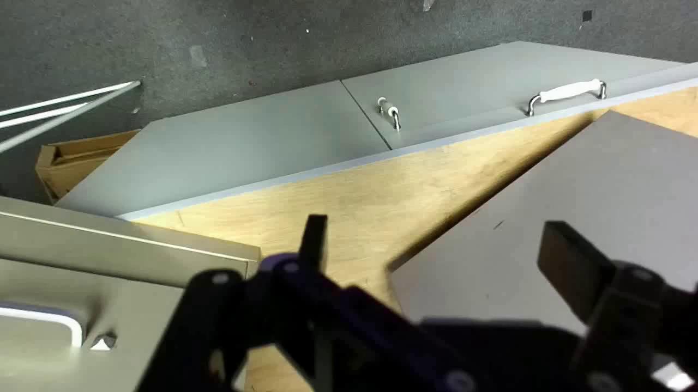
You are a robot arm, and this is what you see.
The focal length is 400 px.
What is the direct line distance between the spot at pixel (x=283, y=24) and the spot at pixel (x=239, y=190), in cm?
Somewhere around 88.2 cm.
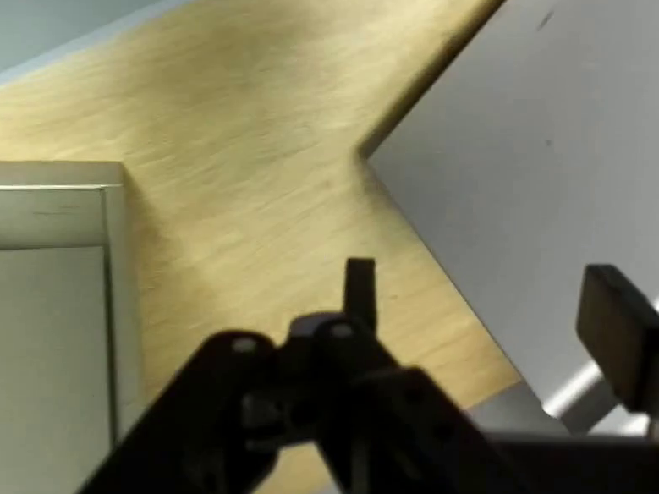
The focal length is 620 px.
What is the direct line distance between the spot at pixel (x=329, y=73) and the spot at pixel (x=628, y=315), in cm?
Somewhere around 42.0 cm.
